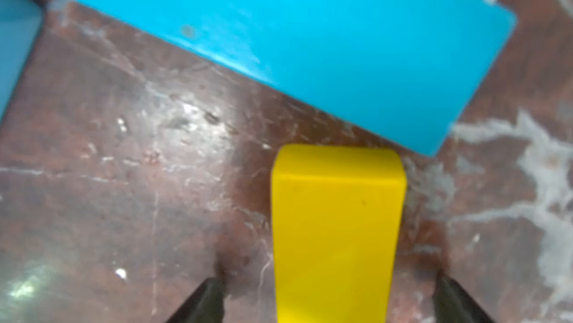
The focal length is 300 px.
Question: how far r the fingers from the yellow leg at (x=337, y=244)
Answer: About 33 mm.

